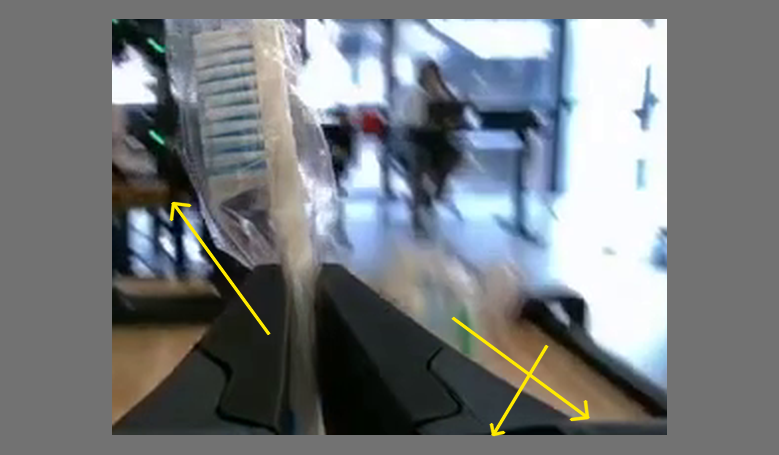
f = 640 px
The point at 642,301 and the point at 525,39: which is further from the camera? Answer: The point at 525,39 is farther.
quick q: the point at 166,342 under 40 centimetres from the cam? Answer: No
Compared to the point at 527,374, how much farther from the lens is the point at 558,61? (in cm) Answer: The point at 558,61 sits 402 centimetres further back.
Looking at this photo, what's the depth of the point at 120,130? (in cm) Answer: 235 centimetres or so.
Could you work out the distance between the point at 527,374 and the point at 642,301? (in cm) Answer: It comes to 294 centimetres.
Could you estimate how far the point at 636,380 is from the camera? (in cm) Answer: It's about 67 centimetres away.
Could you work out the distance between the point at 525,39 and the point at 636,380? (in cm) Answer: ~426 centimetres
